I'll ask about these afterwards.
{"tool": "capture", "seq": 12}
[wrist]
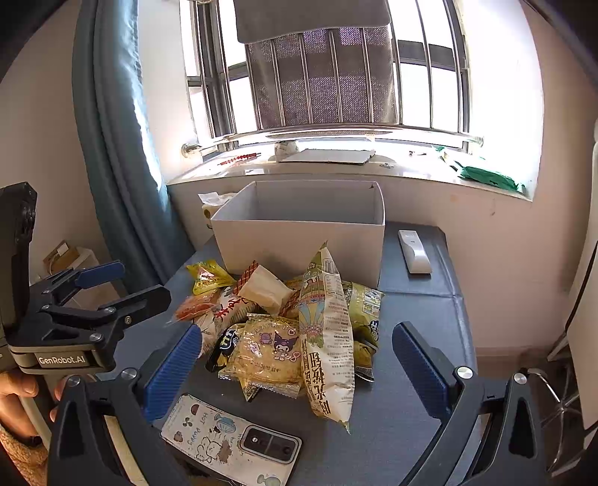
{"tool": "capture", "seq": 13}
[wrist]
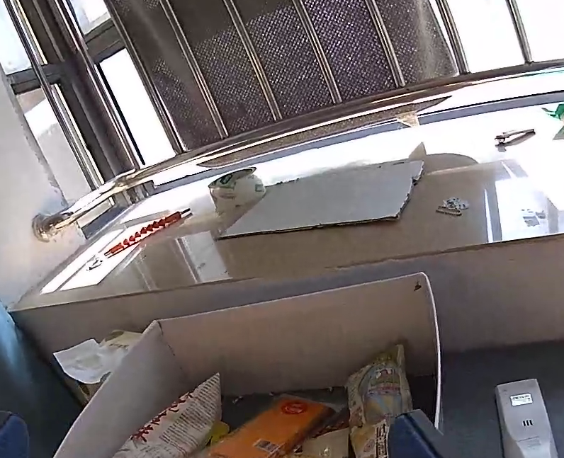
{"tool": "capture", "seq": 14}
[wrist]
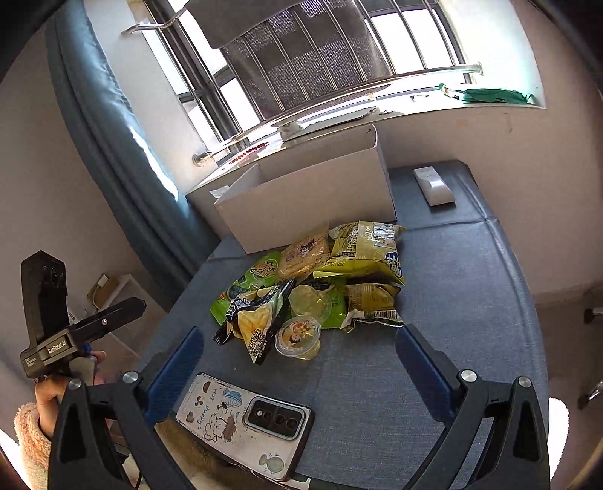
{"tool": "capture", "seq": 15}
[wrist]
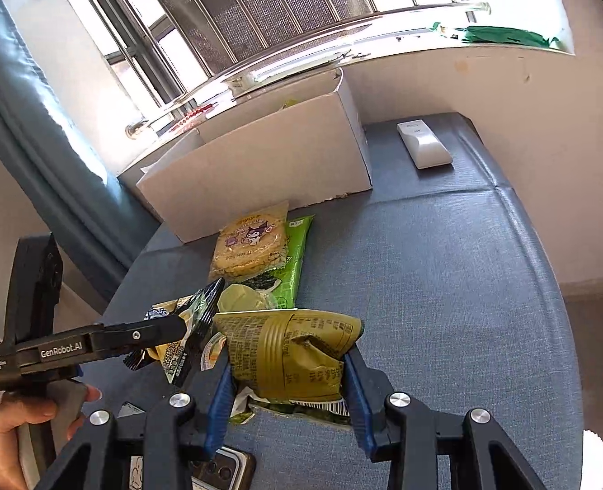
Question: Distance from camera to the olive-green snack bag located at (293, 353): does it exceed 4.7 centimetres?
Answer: Yes

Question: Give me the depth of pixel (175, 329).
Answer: 16.9 centimetres

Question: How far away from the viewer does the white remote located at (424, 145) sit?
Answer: 29.1 centimetres

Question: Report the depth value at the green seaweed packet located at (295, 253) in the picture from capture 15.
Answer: 25.3 centimetres

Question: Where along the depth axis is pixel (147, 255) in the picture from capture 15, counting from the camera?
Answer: 43.6 centimetres

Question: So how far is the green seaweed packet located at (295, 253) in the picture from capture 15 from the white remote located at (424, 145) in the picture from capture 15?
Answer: 20.1 centimetres

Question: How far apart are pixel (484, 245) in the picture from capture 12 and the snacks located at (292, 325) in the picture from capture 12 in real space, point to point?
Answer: 58.6 centimetres

